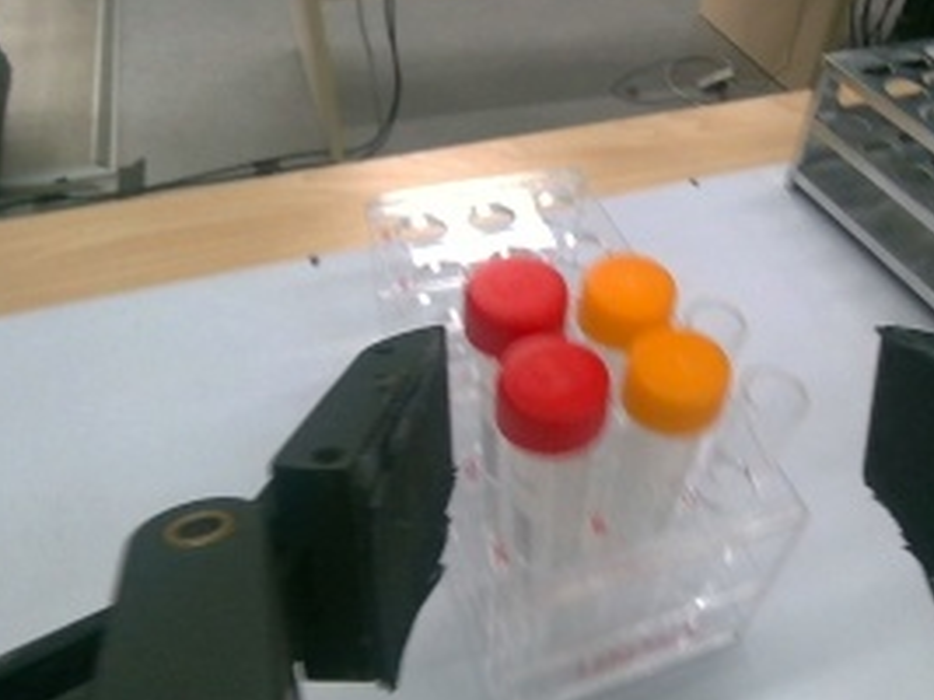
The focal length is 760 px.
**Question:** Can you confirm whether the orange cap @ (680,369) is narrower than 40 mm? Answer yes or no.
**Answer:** yes

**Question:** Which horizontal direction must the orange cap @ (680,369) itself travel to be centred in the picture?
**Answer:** left

